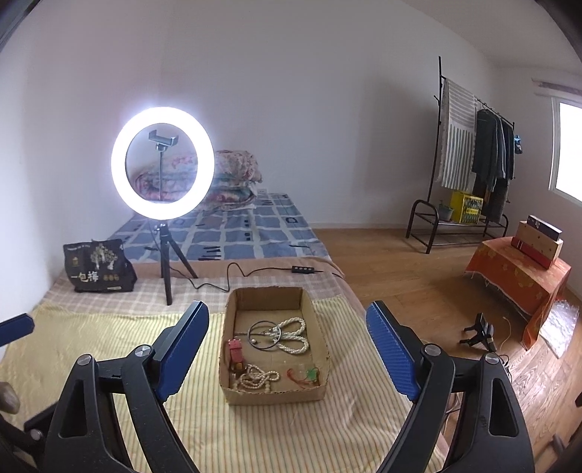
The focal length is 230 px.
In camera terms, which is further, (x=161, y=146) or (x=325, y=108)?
(x=325, y=108)

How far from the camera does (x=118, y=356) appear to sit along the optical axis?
1.058ft

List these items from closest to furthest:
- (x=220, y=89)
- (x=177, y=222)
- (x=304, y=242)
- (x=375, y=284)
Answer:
(x=304, y=242), (x=177, y=222), (x=375, y=284), (x=220, y=89)

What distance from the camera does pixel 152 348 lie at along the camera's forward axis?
0.07m

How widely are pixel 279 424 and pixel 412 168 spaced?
2196mm

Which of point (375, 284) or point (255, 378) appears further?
point (375, 284)

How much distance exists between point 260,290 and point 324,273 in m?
0.25

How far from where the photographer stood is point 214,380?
332 mm

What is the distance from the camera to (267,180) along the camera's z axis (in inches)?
68.14

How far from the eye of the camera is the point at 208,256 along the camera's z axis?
78.3cm

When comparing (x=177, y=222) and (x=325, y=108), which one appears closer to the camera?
(x=177, y=222)

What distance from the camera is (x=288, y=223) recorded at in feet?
3.79

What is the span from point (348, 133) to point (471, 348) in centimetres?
168.5

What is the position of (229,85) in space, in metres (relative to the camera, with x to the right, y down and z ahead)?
(-0.449, -1.114, 1.385)

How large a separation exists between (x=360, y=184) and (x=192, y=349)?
6.448 ft

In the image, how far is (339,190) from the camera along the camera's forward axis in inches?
73.48

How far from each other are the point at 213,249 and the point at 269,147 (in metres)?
1.08

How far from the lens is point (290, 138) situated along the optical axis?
1632mm

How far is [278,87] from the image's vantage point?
4.773 feet

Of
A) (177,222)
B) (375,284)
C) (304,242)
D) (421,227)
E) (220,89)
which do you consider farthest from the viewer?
(421,227)

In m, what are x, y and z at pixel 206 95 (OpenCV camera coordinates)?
(-0.615, -1.045, 1.382)

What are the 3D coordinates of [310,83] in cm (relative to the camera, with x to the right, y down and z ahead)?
(15.3, -117.0, 147.6)

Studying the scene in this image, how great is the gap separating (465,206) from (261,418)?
2.19 metres
